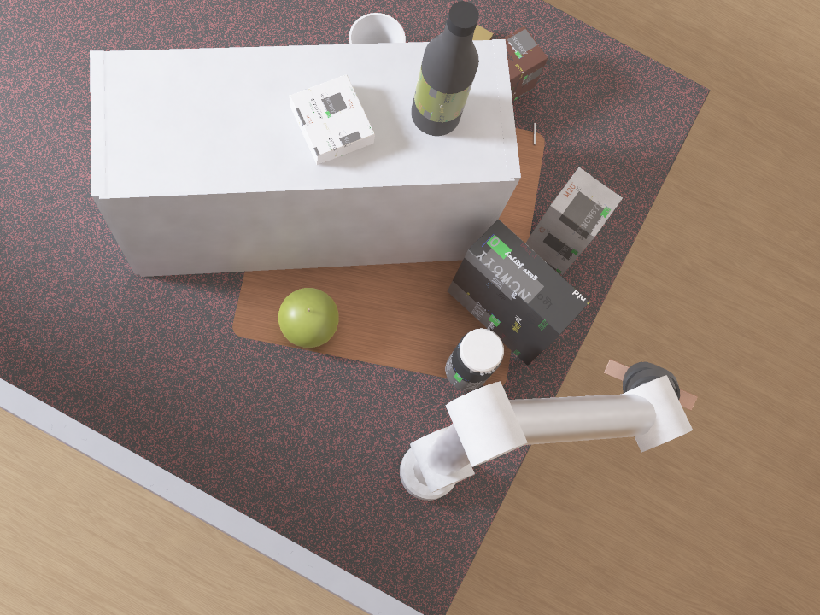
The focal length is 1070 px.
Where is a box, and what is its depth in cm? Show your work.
Pixel: (515, 292)
Edges: (468, 250), (559, 334)
Span in the image = sqrt((559 - 468)^2 + (334 - 250)^2) = 124 px
True span ≈ 15.8 cm
Depth = focal length * true span / span in the image = 1070 * 15.8 / 124 = 136.3 cm
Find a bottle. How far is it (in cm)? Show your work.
Pixel: (447, 73)
Edges: (423, 59), (474, 77)
Span in the image = sqrt((474 - 423)^2 + (77 - 59)^2) = 54 px
True span ≈ 5.7 cm
Depth = focal length * true span / span in the image = 1070 * 5.7 / 54 = 112.9 cm
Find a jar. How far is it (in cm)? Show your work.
Pixel: (474, 360)
Edges: (456, 347), (493, 372)
Span in the image = sqrt((493 - 456)^2 + (372 - 347)^2) = 45 px
True span ≈ 5.8 cm
Depth = focal length * true span / span in the image = 1070 * 5.8 / 45 = 137.9 cm
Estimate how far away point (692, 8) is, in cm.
261.7
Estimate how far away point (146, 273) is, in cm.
151.6
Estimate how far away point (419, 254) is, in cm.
153.7
